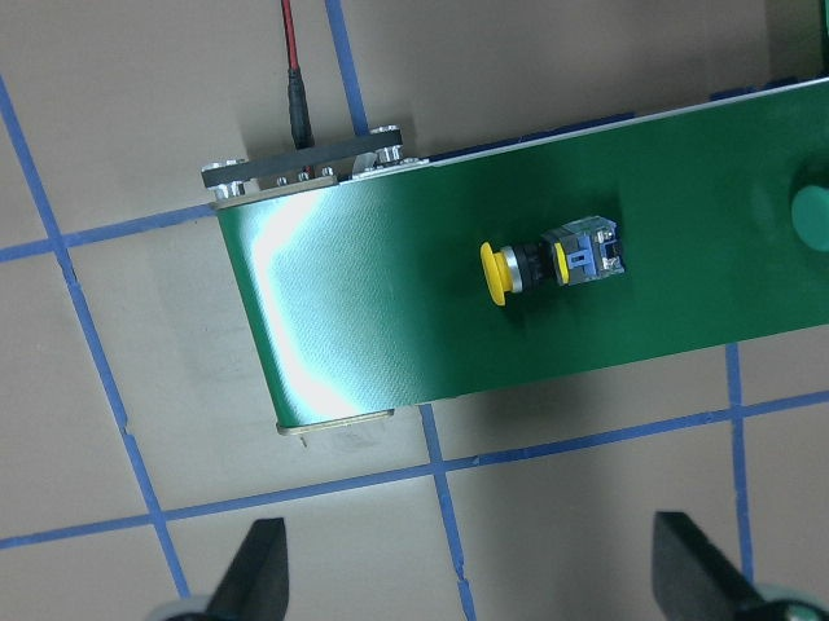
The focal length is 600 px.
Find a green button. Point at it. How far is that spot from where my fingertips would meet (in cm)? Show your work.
Where the fingertips would meet: pixel (464, 528), depth ≈ 16.0 cm
Green button: pixel (807, 206), depth ≈ 35.5 cm
Ahead = object depth − fingertip depth = 35.5 − 16.0 = 19.5 cm
Right of the fingertips ≈ 21.9 cm
Down from the fingertips ≈ -12.1 cm
Straight-line distance = √(ahead² + right² + down²) = √(19.5² + 21.9² + (-12.1)²) = 31.7 cm
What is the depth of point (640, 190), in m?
0.361
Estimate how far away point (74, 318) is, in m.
0.459
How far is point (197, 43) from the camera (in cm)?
40.6
